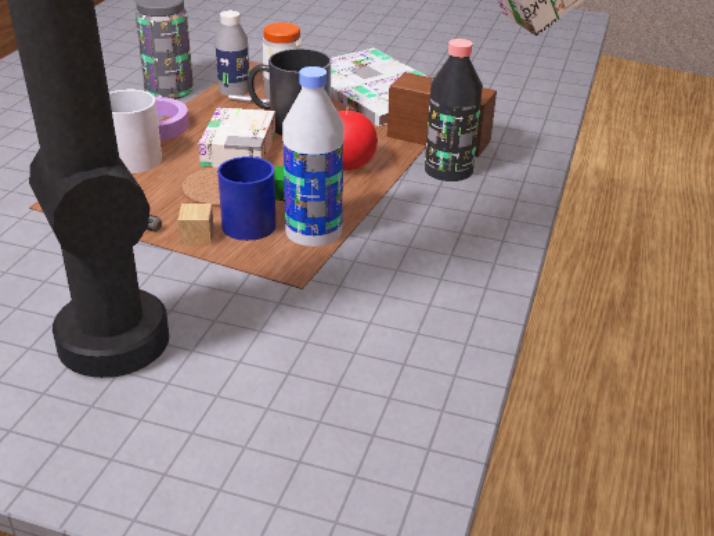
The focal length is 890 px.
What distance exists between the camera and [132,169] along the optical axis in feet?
3.95

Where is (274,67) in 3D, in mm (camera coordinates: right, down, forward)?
(-117, -285, 1259)

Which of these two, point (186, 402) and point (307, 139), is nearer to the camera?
point (186, 402)

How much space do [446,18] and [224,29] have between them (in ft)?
1.82

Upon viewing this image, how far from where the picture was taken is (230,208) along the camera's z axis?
105.5 centimetres

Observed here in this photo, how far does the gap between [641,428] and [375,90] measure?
1.14 m

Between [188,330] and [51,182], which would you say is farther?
[188,330]

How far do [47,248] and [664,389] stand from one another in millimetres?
1634

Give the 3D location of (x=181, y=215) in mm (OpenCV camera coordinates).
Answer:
(-208, -62, 1050)

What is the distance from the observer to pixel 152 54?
136.0cm

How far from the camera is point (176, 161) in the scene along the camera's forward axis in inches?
48.71

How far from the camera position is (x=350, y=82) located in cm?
143.2

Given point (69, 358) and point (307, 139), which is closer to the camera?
point (69, 358)

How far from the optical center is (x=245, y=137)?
4.004 feet

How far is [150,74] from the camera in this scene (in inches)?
54.42

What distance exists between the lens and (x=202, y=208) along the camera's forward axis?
1.06m

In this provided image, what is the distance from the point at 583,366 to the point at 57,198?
68.58 inches
